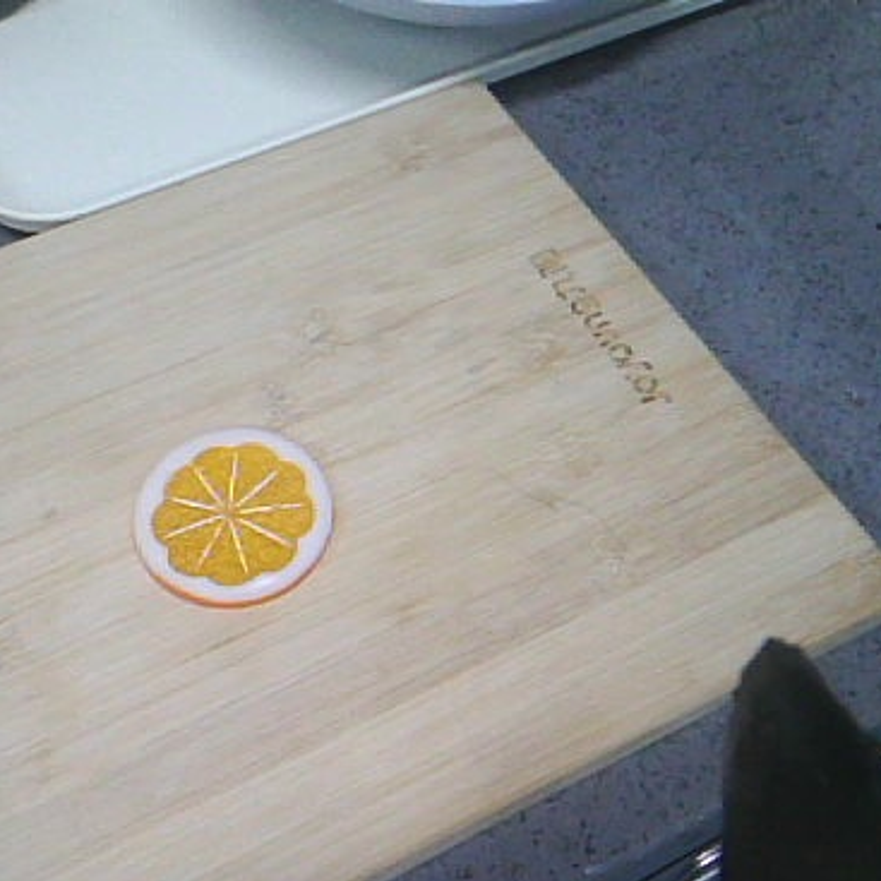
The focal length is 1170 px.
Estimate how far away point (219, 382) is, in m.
0.36
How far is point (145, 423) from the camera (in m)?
0.36
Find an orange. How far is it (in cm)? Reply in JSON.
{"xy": [234, 510], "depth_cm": 33.6}
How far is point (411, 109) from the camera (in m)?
0.42
